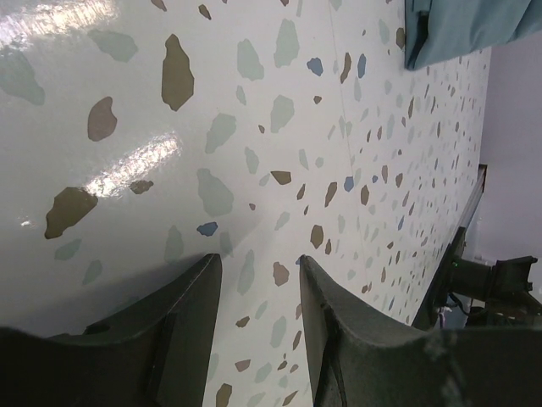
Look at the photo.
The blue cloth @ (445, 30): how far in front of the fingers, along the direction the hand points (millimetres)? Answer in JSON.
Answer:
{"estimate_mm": 199}
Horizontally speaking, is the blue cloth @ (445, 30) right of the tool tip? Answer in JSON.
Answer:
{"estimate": true}
